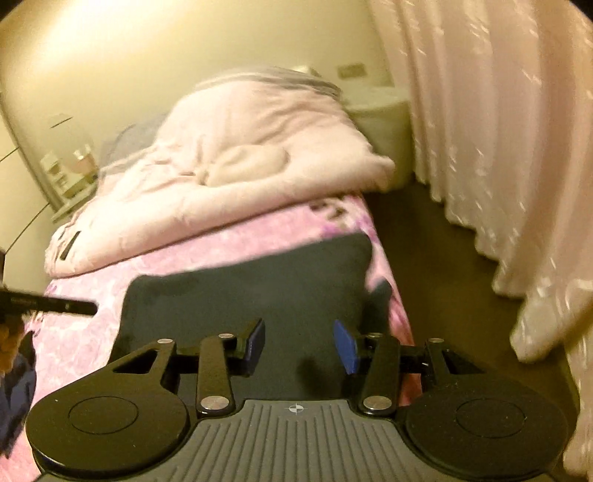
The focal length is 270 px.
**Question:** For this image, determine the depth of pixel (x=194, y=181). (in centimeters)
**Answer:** 84.7 cm

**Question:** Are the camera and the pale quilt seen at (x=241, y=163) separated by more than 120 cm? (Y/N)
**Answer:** N

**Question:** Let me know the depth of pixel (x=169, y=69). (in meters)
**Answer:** 1.294 m

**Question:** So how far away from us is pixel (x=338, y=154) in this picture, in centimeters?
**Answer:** 69.4 cm

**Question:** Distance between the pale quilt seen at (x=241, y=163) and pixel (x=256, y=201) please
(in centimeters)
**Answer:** 18.5 cm

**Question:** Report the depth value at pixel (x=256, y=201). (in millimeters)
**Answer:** 697 mm

